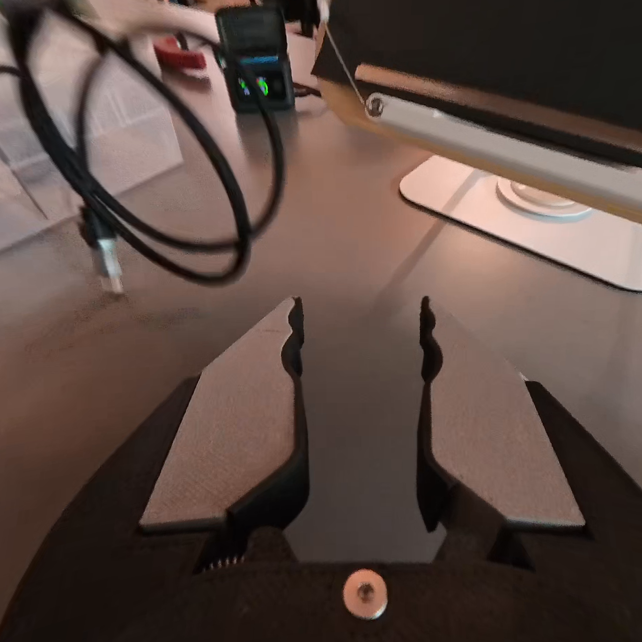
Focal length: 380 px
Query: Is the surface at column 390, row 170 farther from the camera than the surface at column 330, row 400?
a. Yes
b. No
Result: a. Yes
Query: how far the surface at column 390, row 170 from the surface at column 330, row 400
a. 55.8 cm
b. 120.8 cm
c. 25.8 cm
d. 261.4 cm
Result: c. 25.8 cm
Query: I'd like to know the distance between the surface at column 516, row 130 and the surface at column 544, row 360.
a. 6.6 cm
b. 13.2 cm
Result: b. 13.2 cm
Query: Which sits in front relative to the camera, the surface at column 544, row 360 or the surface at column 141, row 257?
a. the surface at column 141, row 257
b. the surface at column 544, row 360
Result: b. the surface at column 544, row 360
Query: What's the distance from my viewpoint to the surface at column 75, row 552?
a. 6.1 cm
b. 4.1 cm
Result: a. 6.1 cm
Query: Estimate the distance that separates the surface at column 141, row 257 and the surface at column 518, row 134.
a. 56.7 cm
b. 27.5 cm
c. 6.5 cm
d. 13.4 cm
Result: b. 27.5 cm
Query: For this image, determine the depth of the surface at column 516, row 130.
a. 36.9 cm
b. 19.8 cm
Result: b. 19.8 cm
